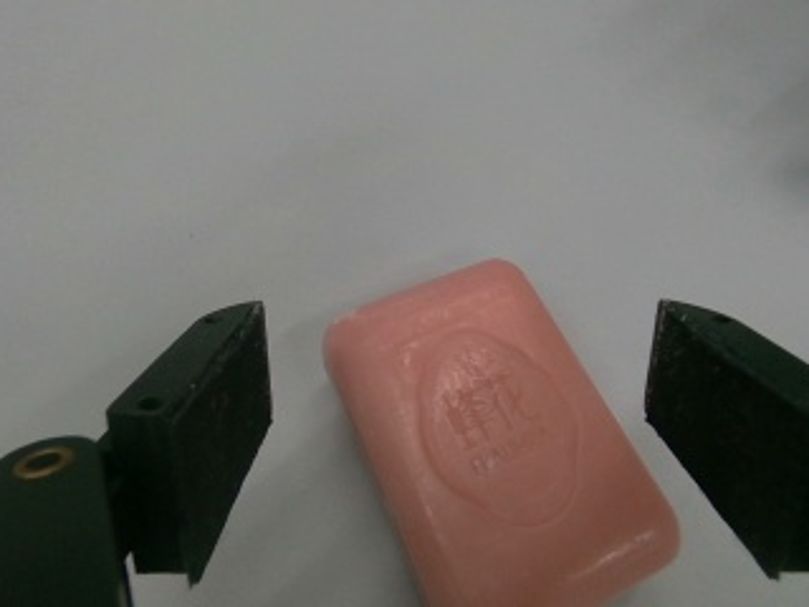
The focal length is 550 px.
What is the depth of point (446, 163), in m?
0.183
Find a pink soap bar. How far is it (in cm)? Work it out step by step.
Pixel: (499, 428)
Endpoints: (383, 497), (605, 404)
Size in the image = sqrt((605 - 383)^2 + (497 - 404)^2) = 241 px
Actual size: about 5.0 cm
Distance from the camera = focal length * actual size / size in the image = 550 * 5.0 / 241 = 11.4 cm
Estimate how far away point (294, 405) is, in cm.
14.3
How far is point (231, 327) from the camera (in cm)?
8.8
